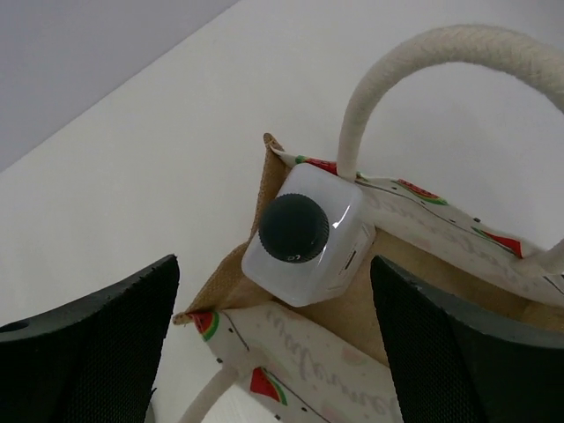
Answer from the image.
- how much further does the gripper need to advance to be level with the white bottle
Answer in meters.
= 0.018
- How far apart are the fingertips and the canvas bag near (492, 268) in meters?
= 0.181
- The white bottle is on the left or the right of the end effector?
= right
